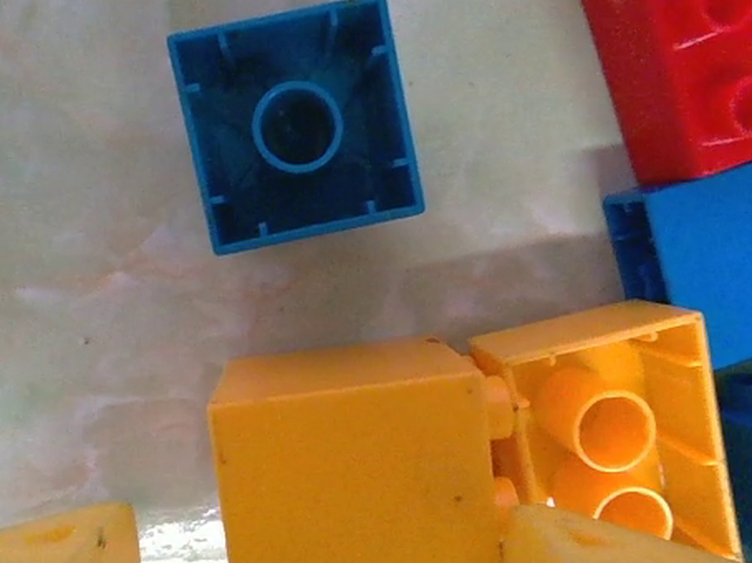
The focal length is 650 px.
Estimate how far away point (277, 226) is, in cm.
11.2
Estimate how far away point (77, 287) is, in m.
0.117
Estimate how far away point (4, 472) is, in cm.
12.0
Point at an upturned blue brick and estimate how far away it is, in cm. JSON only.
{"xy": [295, 118], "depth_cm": 10.6}
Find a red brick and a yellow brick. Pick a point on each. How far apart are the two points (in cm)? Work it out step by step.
Red brick: pixel (708, 28), depth ≈ 9.5 cm
Yellow brick: pixel (353, 476), depth ≈ 9.0 cm
Offset in the image plane ≈ 8.3 cm
Depth offset = 9.5 - 9.0 = 0.5 cm
Straight-line distance = √(offset in the image plane² + depth offset²) = √(8.3² + 0.5²) = 8.3 cm
